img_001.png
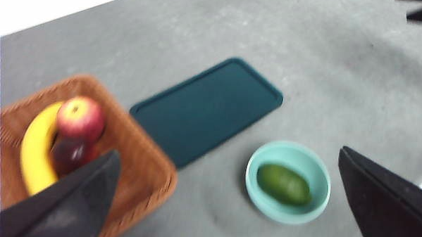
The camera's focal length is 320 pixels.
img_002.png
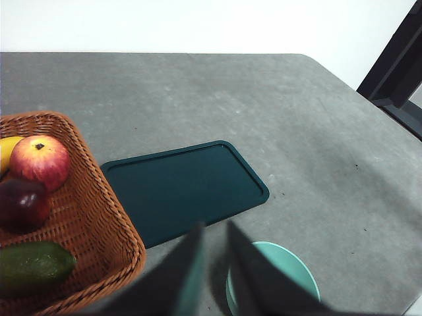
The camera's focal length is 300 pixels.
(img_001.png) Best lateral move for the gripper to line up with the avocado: right.
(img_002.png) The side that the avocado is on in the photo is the left.
